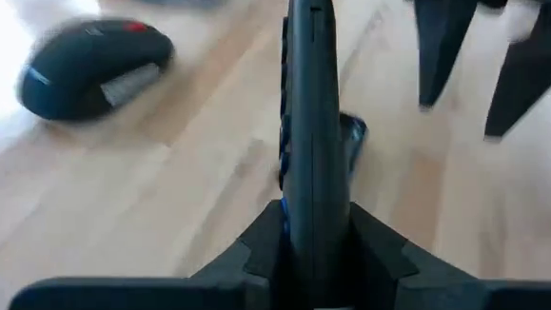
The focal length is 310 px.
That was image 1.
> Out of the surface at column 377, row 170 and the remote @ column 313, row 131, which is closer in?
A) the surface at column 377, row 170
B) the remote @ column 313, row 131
B
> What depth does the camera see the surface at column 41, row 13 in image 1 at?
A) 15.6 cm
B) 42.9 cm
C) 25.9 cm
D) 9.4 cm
C
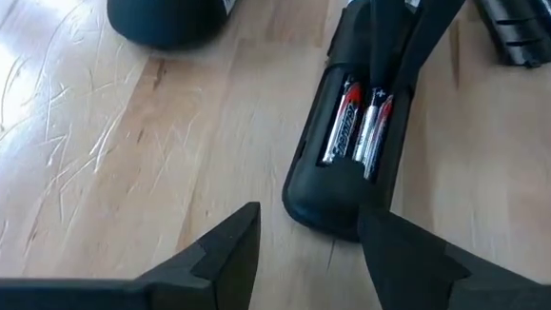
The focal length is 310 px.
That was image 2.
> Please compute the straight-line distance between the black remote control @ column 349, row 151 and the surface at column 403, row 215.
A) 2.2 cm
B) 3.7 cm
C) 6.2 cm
B
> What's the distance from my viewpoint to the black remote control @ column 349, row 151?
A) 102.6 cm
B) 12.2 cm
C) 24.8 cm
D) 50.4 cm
B
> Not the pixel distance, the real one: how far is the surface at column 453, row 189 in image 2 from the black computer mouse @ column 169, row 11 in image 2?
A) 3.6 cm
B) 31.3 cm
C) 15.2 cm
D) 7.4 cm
C
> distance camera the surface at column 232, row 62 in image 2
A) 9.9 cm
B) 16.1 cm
B
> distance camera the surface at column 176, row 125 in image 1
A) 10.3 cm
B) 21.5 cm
B
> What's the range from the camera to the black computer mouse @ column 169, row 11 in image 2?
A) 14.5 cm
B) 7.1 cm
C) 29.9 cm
A
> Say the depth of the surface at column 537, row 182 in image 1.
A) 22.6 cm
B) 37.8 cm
A
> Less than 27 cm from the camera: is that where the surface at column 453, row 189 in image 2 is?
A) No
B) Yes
B
